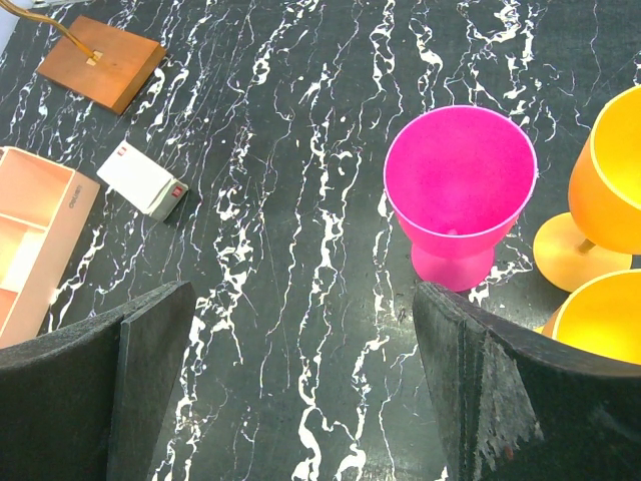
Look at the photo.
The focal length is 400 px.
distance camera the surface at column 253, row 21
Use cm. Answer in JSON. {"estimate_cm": 55}
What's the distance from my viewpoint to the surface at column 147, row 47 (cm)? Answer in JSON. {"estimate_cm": 57}
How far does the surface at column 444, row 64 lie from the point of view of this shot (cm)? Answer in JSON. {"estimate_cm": 44}
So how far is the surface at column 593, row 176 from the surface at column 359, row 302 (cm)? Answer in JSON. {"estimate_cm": 23}
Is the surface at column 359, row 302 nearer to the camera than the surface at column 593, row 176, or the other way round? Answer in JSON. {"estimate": "surface at column 593, row 176"}
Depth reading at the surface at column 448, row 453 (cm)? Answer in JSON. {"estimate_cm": 11}
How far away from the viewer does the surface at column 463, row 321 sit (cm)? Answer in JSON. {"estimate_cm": 10}
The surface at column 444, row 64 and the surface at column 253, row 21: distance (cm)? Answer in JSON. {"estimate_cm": 28}
